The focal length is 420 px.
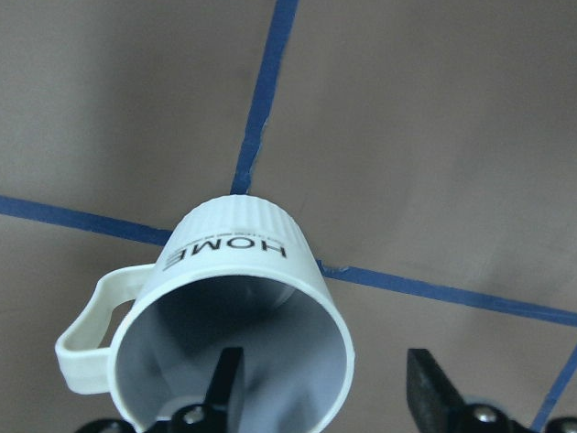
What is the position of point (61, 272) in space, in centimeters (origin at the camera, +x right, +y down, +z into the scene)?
(-12.3, 3.0, 23.1)

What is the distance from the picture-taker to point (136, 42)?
0.649 ft

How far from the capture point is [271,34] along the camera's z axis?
7.96 inches

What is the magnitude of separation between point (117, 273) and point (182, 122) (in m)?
0.08

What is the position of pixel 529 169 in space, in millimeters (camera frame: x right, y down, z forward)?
(135, -26, 236)

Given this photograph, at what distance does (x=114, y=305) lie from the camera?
204 millimetres

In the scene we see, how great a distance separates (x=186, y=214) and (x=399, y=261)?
124 millimetres

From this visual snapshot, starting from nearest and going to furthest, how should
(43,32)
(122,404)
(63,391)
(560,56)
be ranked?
(122,404)
(43,32)
(560,56)
(63,391)

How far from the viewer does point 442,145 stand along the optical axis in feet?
0.74

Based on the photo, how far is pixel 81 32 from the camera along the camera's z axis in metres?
0.19

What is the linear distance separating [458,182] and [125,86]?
18.0cm

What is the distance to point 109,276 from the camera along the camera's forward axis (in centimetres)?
21.0

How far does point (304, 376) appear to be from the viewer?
0.594 ft

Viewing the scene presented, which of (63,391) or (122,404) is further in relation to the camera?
(63,391)

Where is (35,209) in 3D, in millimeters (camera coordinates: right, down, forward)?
(-130, -4, 218)

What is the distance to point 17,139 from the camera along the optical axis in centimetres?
20.7

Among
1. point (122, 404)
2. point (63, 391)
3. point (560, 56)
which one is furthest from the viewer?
point (63, 391)

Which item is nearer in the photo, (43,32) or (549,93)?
(43,32)

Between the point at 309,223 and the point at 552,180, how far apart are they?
14.1cm

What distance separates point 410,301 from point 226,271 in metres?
0.16

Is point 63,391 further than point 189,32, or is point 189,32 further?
point 63,391

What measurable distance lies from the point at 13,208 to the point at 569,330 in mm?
338

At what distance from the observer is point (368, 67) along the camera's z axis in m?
0.21
